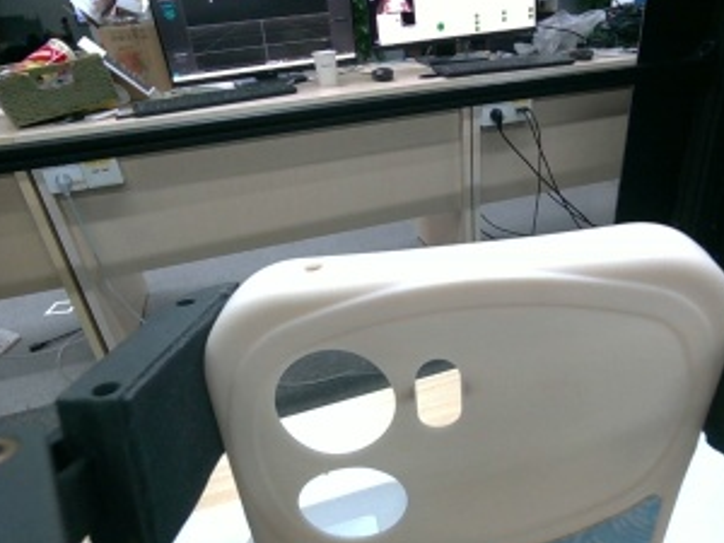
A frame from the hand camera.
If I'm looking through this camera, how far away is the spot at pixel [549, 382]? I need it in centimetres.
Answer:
In camera coordinates, the spot at pixel [549, 382] has a depth of 7.9 centimetres.
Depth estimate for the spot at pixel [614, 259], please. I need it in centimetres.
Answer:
The depth of the spot at pixel [614, 259] is 7.4 centimetres.
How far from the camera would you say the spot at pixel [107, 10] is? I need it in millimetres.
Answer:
From the lens, the spot at pixel [107, 10] is about 1699 millimetres away.
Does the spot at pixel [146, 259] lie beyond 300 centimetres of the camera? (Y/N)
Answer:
N
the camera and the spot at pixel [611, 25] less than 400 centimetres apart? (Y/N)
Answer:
Y
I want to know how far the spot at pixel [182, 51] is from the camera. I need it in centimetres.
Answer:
Seen from the camera, the spot at pixel [182, 51] lies at a depth of 166.6 centimetres.
